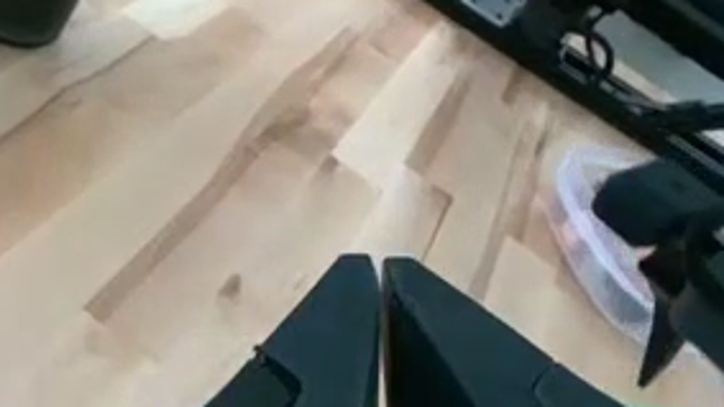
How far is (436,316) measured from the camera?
0.284ft

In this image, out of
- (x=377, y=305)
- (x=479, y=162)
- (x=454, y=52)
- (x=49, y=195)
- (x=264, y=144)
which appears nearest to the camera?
(x=377, y=305)

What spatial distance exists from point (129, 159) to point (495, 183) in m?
0.296

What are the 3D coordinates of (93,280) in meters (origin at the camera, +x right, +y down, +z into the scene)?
(-0.129, 0.037, 0.391)

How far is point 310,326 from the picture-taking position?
83 mm

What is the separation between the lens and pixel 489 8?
2.780ft

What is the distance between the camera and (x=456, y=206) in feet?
1.946

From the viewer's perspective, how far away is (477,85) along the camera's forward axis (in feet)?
2.464

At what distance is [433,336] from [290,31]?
23.34 inches

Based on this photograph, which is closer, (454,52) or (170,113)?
(170,113)

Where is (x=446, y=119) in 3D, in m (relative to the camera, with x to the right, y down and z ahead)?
(0.067, -0.069, 0.678)

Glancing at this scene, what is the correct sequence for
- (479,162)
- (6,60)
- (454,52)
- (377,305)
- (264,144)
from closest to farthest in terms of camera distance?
(377,305)
(6,60)
(264,144)
(479,162)
(454,52)

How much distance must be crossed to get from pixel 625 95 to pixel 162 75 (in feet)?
1.636

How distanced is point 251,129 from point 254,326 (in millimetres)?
159

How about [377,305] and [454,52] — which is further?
[454,52]

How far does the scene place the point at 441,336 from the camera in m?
0.082

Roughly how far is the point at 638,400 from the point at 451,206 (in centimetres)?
17.1

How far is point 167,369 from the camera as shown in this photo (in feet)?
1.245

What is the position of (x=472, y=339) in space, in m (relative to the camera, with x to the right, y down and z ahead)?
(0.010, 0.013, 0.081)

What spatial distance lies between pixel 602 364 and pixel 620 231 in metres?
0.152

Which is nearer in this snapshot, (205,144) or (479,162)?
(205,144)

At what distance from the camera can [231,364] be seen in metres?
0.400

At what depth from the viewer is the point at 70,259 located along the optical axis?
0.392 metres
